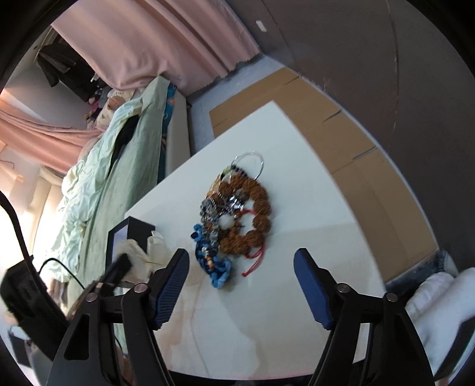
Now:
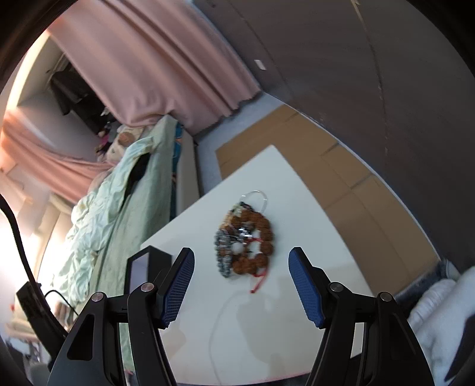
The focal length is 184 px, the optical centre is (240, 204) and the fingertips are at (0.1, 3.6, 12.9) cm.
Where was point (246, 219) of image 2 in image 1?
[238, 186]
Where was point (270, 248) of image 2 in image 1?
[266, 224]
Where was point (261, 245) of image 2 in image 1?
[255, 219]
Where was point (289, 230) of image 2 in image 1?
[290, 201]
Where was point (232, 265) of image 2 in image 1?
[220, 242]
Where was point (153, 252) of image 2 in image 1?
[132, 222]
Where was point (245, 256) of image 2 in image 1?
[235, 231]
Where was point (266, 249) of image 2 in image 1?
[261, 226]
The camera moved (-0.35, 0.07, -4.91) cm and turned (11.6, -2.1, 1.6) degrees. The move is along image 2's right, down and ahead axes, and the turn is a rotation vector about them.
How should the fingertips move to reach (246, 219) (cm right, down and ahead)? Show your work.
Same point in image 1: (238, 186)
Lens distortion: small
Without the rotation = (238, 186) rotated by (-11.6, 2.1, -1.6) degrees = (245, 223)
Shift in y = 223 - 219 = 4 px, too small to triangulate
Depth by eye ~ 27.0 cm
Right of the camera = (x - centre x) * depth / focal length = (246 - 240) * 27.0 / 184 = 0.9 cm
Down from the camera = (y - centre y) * depth / focal length = (219 - 204) * 27.0 / 184 = 2.2 cm
From the fingertips = (right, down, depth) - fingertips = (0.9, 2.2, 27.0) - (0.1, 3.6, 12.9) = (0.8, -1.4, 14.1) cm
Between the fingers? no
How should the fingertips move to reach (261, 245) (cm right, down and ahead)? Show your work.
Same point in image 1: (255, 219)
Lens distortion: small
Without the rotation = (255, 219) rotated by (-11.6, 2.1, -1.6) degrees = (264, 257)
Shift in y = 257 - 245 = 12 px
Pixels from centre = 257 - 204 = 53 px
Depth = (focal length * move down - pixels from centre * move ahead) / shift = (184 * 0.07 - 53 * (-4.91)) / 12 = (12.88 - (-260.23)) / 12 = 273.11 / 12 = 22.8 cm
Right of the camera ~ 2.7 cm
Down from the camera ~ 5.2 cm
From the fingertips = (right, down, depth) - fingertips = (2.7, 5.2, 22.8) - (0.1, 3.6, 12.9) = (2.6, 1.6, 9.9) cm
Between the fingers? no
